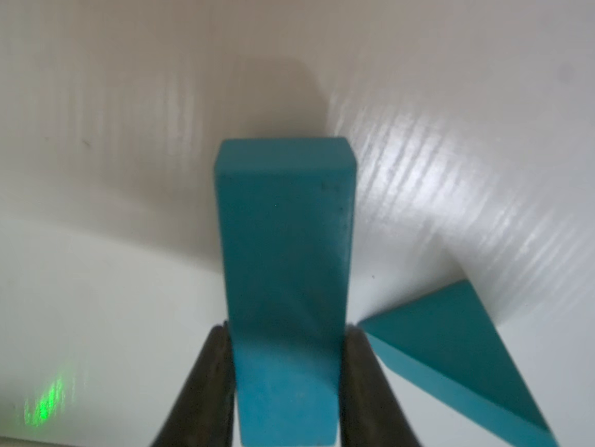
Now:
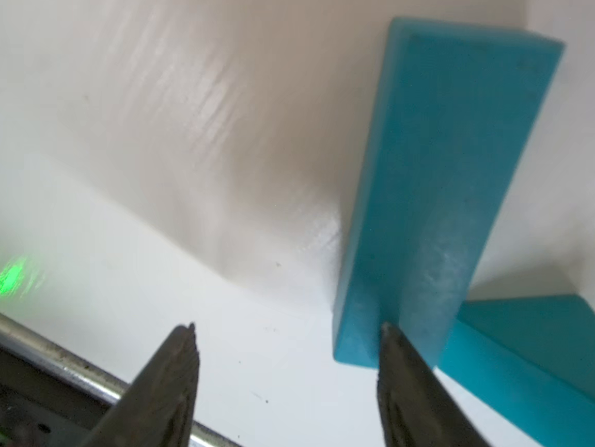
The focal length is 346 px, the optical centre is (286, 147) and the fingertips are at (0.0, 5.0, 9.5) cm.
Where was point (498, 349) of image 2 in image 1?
[400, 356]
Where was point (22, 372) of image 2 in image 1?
out of view
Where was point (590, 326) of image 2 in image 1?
[472, 312]
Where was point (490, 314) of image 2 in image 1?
[392, 324]
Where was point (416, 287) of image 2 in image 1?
[302, 338]
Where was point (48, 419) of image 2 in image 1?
out of view
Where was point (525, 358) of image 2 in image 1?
[417, 361]
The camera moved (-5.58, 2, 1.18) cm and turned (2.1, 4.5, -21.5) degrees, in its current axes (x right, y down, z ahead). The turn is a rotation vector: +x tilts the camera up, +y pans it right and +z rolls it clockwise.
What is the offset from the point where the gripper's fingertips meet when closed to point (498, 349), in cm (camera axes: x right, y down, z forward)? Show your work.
In image 1: (400, 356)
Lens distortion: small
Without the rotation = (400, 356) rotated by (-2.1, -4.5, 21.5) degrees = (287, 393)
Disparity in x = 287 - 498 = -211 px
Pixels from centre = 287 - 286 = 1 px
Depth = (focal length · move right - pixels from centre · move ahead) / disparity = (346 · (-5.58) - 1 · 1.18) / (-211) = (-1930.68 - 1.18) / (-211) = -1931.86 / (-211) = 9.2 cm
Right of the camera ≈ 5.6 cm
Down from the camera ≈ 5.0 cm
Offset = (right, down, depth) - fingertips = (5.6, 5.0, 9.2) - (0.0, 5.0, 9.5) = (5.6, 0.0, -0.3) cm
Between the fingers? no
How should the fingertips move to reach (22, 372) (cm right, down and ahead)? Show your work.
In image 1: out of view, so can't triangulate
Depth by eye ≈ 13.8 cm
Right of the camera ≈ -10.6 cm
Down from the camera ≈ 8.4 cm
Offset = (right, down, depth) - fingertips = (-10.6, 8.4, 13.8) - (0.0, 5.0, 9.5) = (-10.6, 3.4, 4.3) cm
Between the fingers? no
